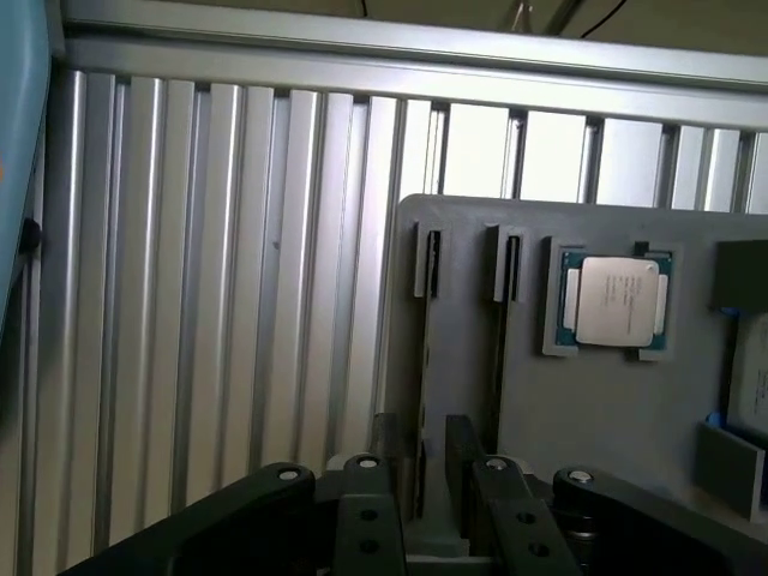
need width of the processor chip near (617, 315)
3.8 cm
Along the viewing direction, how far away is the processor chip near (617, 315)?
22.3 cm
